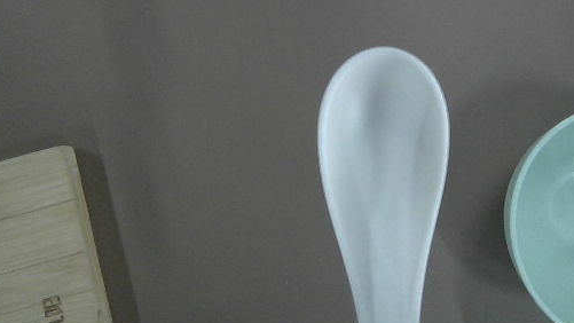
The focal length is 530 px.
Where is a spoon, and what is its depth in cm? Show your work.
Location: (403, 105)
Endpoints: (328, 206), (438, 206)
Apparent size = 438 - 328 = 110 px
Actual size ≈ 4.4 cm
Depth = focal length × actual size / apparent size = 530 × 4.4 / 110 = 21.2 cm
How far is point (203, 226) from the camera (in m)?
0.330
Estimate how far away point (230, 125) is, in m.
0.338
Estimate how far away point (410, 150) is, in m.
0.223
